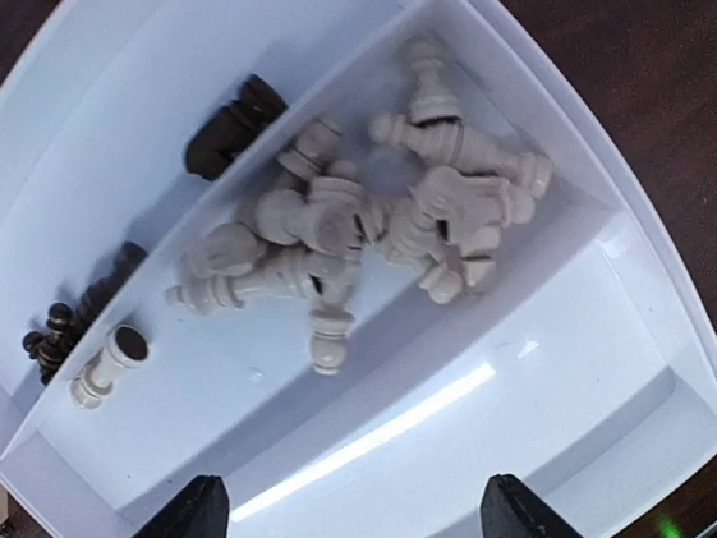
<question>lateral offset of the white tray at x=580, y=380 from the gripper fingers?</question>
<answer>My estimate is 91 millimetres right.</answer>
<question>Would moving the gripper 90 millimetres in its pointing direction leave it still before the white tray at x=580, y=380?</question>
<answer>No</answer>
